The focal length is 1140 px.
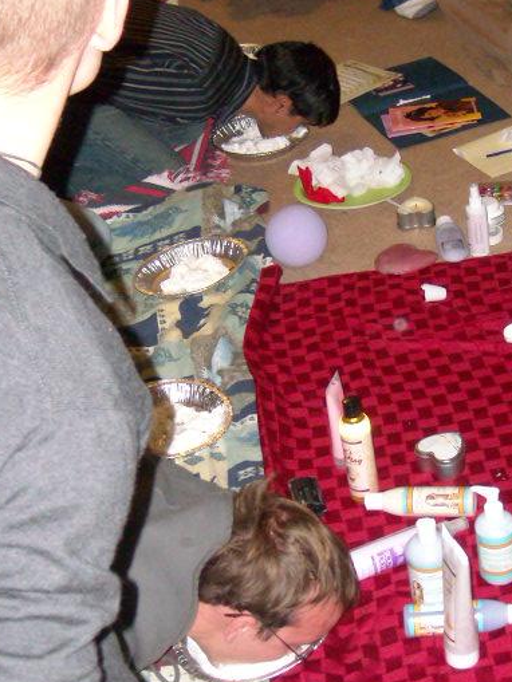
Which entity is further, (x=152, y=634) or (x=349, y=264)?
(x=349, y=264)

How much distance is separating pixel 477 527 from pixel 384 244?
42.7 inches

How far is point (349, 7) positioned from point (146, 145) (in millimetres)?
1414

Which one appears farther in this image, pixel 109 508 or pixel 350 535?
pixel 350 535

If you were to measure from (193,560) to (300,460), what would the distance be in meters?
0.65

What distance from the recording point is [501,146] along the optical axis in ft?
9.89

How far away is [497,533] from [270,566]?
1.29 ft

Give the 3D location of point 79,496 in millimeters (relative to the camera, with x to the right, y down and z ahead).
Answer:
(-120, 106, 773)

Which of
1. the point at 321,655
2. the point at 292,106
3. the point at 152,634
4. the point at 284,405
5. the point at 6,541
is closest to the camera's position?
the point at 6,541

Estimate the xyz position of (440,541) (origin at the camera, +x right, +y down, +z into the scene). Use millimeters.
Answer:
(284, 310, 1738)

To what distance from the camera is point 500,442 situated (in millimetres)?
2094

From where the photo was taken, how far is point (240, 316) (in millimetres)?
2513

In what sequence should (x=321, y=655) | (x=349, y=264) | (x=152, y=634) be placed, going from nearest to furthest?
(x=152, y=634) < (x=321, y=655) < (x=349, y=264)

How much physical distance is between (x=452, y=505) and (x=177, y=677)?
1.80 ft

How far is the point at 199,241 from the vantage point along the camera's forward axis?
2.74 m

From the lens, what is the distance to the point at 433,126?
317 cm

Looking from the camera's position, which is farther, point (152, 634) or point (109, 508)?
point (152, 634)

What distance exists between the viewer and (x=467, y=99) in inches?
127

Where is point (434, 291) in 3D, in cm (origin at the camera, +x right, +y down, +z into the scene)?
(39, -11, 247)

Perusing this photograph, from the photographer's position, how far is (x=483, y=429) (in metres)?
2.13

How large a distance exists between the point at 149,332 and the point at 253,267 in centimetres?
30

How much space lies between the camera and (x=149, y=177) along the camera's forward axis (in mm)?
3068

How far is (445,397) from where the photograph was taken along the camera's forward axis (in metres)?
2.22
